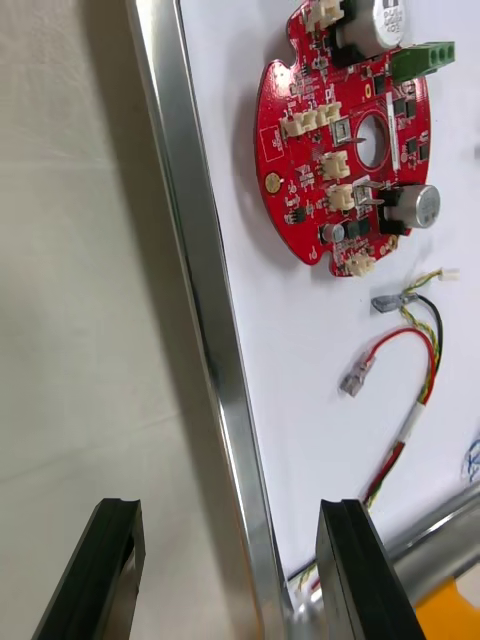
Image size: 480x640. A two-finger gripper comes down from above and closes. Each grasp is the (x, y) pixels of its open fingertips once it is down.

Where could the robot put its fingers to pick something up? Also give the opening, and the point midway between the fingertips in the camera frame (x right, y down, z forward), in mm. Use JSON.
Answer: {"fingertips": [[411, 13], [412, 113]], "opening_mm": 32, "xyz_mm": [66, -93, 143]}

